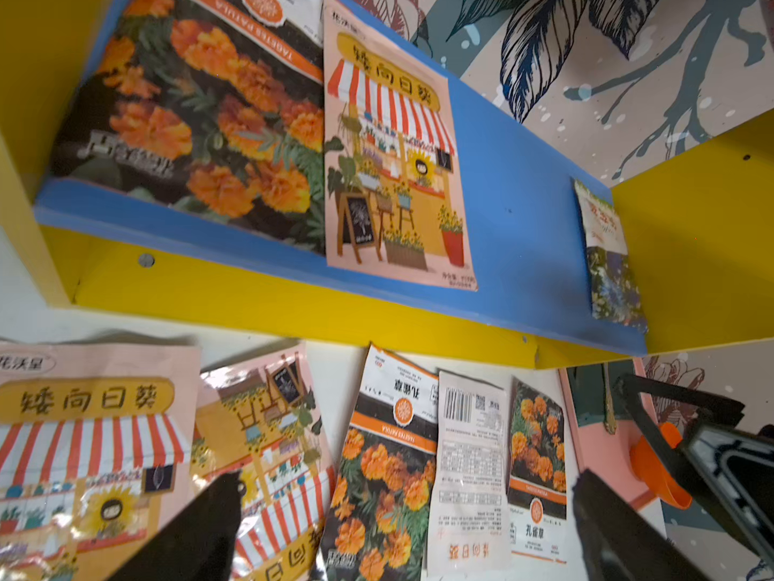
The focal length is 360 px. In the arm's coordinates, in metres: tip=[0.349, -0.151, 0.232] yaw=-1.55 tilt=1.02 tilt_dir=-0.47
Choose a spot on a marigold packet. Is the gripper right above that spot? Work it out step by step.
Marigold packet: at (376, 526)
Spot straight below the gripper: (220, 456)
Gap right in the picture ≈ 0.130 m
Gap up in the picture ≈ -0.055 m
Picture right, in the arm's axes = (cos(yaw), sin(yaw)) = (cos(-1.55), sin(-1.55)) = (0.021, -1.000)
Picture up, in the arm's axes = (-sin(yaw), cos(yaw)) = (1.000, 0.021)
Move = gap right × picture right + gap up × picture up = 0.130 × (0.021, -1.000) + (-0.055) × (1.000, 0.021) = (-0.052, -0.131) m
Target = tip + move = (0.349, -0.151) + (-0.052, -0.131) = (0.297, -0.282) m
Distance to move = √((-0.052)² + (-0.131)²) = 0.141 m
Lined up (within 0.02 m)? 0.141 ≥ 0.02, so no
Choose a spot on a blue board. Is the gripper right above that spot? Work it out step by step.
Blue board: at (530, 296)
Spot straight below the gripper: (220, 456)
Gap right in the picture ≈ 0.175 m
Gap up in the picture ≈ 0.106 m
Picture right, in the arm's axes = (cos(yaw), sin(yaw)) = (cos(-1.55), sin(-1.55)) = (0.021, -1.000)
Picture up, in the arm's axes = (-sin(yaw), cos(yaw)) = (1.000, 0.021)
Move = gap right × picture right + gap up × picture up = 0.175 × (0.021, -1.000) + 0.106 × (1.000, 0.021) = (0.110, -0.173) m
Target = tip + move = (0.349, -0.151) + (0.110, -0.173) = (0.459, -0.324) m
Distance to move = √(0.110² + (-0.173)²) = 0.205 m
Lined up (within 0.02 m)? 0.205 ≥ 0.02, so no
